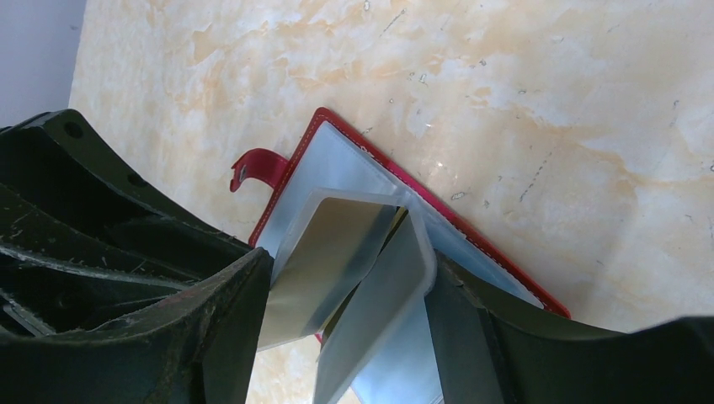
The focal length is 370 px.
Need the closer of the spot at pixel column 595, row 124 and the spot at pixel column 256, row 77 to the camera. The spot at pixel column 595, row 124
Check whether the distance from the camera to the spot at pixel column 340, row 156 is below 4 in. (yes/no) No
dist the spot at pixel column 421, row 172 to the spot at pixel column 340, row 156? 1.8 in
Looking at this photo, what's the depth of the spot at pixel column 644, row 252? 4.7 in
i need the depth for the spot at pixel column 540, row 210 5.5 in
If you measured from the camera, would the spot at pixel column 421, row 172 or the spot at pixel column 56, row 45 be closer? The spot at pixel column 421, row 172
